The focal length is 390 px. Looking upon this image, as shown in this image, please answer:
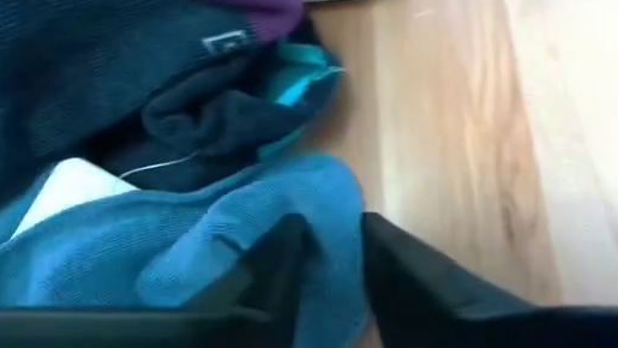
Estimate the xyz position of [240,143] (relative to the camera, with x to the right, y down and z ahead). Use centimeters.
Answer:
(-1.9, -0.9, 10.8)

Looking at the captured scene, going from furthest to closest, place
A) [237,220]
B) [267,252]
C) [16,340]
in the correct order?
[237,220] > [267,252] > [16,340]

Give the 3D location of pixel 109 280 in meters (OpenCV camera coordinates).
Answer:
(-0.052, 0.028, 0.101)

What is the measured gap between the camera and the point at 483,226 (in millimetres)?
105

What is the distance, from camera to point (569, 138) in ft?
0.35

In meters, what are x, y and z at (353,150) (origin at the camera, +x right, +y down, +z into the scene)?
(0.013, -0.007, 0.115)

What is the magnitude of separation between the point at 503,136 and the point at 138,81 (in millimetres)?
101

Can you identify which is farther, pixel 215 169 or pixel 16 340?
pixel 215 169

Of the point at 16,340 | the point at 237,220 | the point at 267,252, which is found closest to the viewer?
the point at 16,340

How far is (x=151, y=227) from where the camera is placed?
10.4 cm

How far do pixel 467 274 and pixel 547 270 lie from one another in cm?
4.2

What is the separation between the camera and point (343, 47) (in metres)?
0.13

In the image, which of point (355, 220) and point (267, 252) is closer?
point (267, 252)

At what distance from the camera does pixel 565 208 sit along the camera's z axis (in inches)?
4.09

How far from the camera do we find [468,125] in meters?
0.11

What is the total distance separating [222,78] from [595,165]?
10.3 cm

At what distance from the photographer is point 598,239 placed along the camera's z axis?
0.10m

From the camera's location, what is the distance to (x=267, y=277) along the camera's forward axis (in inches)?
2.68

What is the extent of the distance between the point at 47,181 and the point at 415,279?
0.348 ft

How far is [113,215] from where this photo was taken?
0.344 feet

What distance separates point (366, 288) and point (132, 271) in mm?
61

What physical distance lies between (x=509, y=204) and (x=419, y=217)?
0.03 m

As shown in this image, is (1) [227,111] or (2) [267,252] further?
(1) [227,111]
